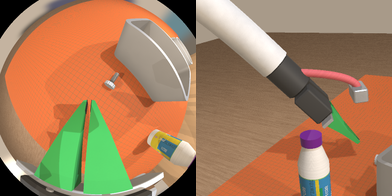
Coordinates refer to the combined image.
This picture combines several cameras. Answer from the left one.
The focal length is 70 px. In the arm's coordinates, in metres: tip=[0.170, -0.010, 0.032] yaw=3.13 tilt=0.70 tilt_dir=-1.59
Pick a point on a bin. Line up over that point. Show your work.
Bin: pixel (154, 60)
Spot straight below the gripper: (91, 101)
Offset right in the picture ≈ 0.084 m
Offset up in the picture ≈ 0.054 m
Picture right, in the arm's axes = (cos(yaw), sin(yaw)) = (cos(3.13), sin(3.13)) = (-1.000, 0.012)
Picture up, in the arm's axes = (-sin(yaw), cos(yaw)) = (-0.012, -1.000)
Move = offset right · picture right + offset up · picture up = 0.084 · (-1.000, 0.012) + 0.054 · (-0.012, -1.000) = (-0.085, -0.053) m
New position = tip + move = (0.170, -0.010) + (-0.085, -0.053) = (0.085, -0.063) m
Length of the move = √((-0.085)² + (-0.053)²) = 0.100 m
Lined up already (within 0.02 m)? 0.100 ≥ 0.02, so no
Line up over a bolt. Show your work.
Bolt: pixel (112, 80)
Spot straight below the gripper: (91, 101)
Offset right in the picture ≈ 0.035 m
Offset up in the picture ≈ 0.035 m
Picture right, in the arm's axes = (cos(yaw), sin(yaw)) = (cos(3.13), sin(3.13)) = (-1.000, 0.012)
Picture up, in the arm's axes = (-sin(yaw), cos(yaw)) = (-0.012, -1.000)
Move = offset right · picture right + offset up · picture up = 0.035 · (-1.000, 0.012) + 0.035 · (-0.012, -1.000) = (-0.035, -0.035) m
New position = tip + move = (0.170, -0.010) + (-0.035, -0.035) = (0.135, -0.045) m
Length of the move = √((-0.035)² + (-0.035)²) = 0.049 m
Lined up already (within 0.02 m)? 0.049 ≥ 0.02, so no
